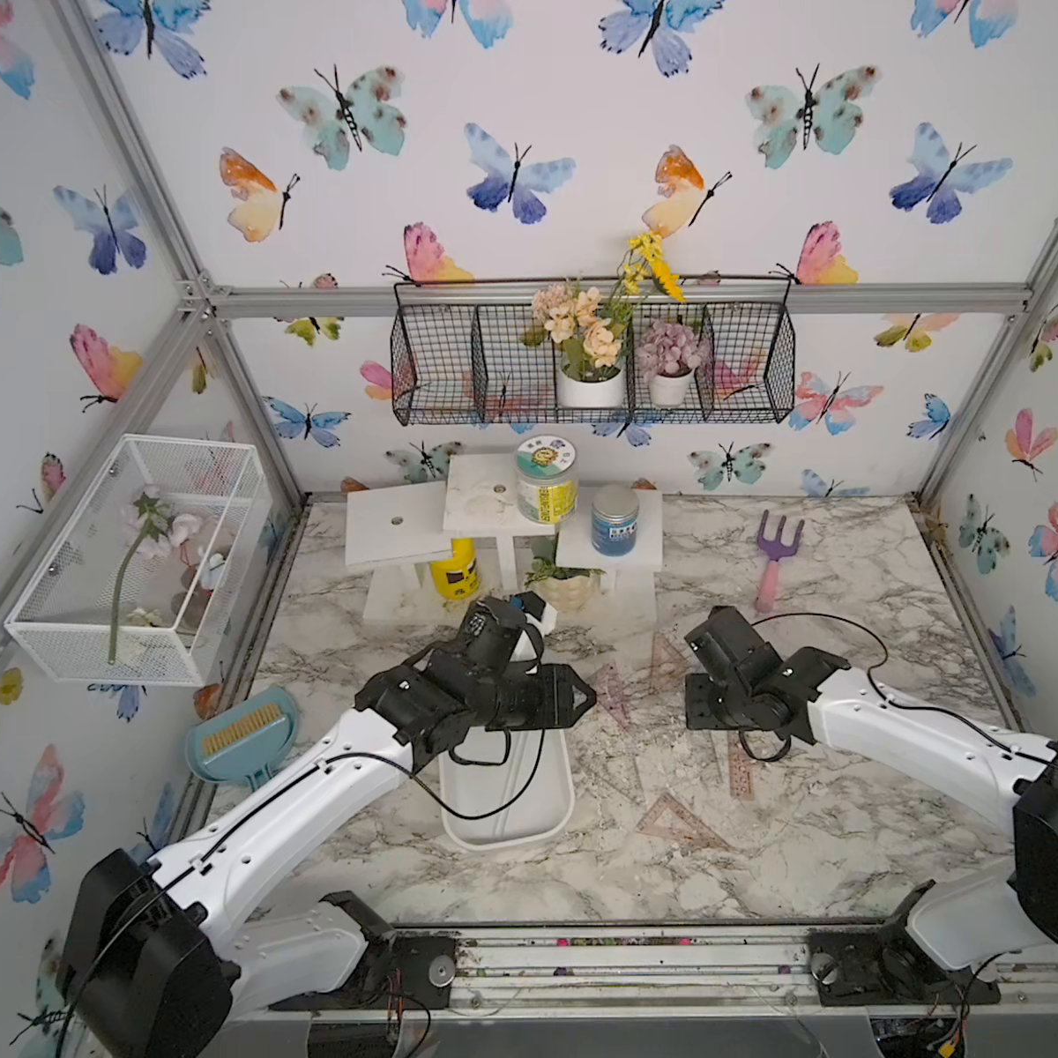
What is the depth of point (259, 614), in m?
1.13
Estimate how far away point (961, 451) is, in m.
1.16
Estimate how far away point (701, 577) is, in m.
1.12
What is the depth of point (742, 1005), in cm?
74.3
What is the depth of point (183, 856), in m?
0.43
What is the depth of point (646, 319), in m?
0.96
